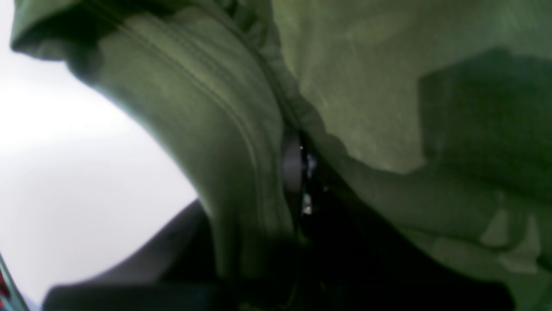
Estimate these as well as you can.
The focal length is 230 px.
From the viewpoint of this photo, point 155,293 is 4 centimeters away.
